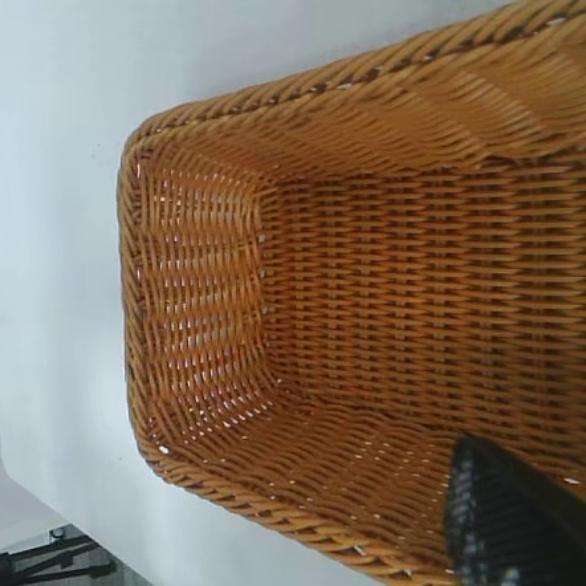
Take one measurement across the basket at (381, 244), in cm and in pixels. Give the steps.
Physical span ≈ 17.8 cm
Edges: (378, 51), (378, 577)
Apparent span = 577 − 51 = 526 px
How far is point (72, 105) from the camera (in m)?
0.56
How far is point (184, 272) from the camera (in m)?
0.37
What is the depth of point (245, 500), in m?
0.30
